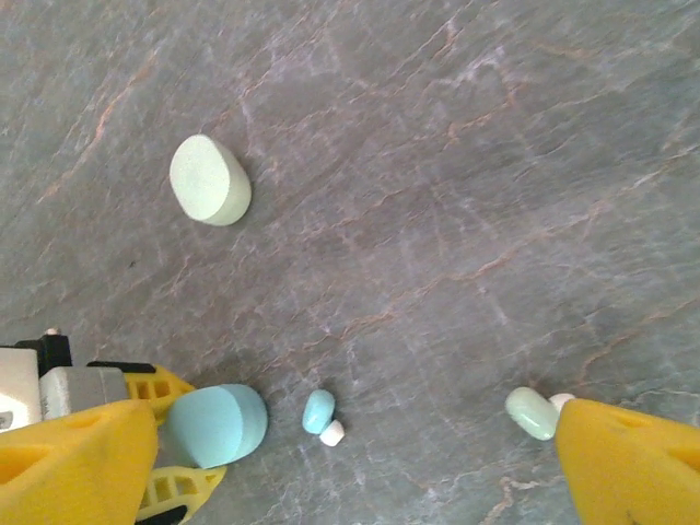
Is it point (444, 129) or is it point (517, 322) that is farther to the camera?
point (444, 129)

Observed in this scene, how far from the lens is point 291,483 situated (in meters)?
0.22

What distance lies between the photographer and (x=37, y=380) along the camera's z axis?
14.2 centimetres

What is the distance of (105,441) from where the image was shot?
7.6 cm

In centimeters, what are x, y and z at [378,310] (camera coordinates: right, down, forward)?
(1.2, 2.6, 21.5)

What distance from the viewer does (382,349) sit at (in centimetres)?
21.1

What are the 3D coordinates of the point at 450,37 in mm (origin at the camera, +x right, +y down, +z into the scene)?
(49, -114, 218)

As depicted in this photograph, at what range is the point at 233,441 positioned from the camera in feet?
0.71

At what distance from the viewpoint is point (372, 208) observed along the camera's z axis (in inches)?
8.84

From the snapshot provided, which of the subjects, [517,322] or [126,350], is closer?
[517,322]

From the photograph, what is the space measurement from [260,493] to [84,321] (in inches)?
7.87

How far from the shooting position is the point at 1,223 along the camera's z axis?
0.41 metres

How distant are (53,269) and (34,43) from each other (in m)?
0.25

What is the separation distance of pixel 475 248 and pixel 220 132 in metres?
0.19

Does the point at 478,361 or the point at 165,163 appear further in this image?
the point at 165,163

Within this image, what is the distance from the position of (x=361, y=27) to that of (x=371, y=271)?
0.466ft

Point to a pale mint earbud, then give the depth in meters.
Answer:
(529,413), 0.165 meters

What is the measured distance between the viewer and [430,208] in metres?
0.21
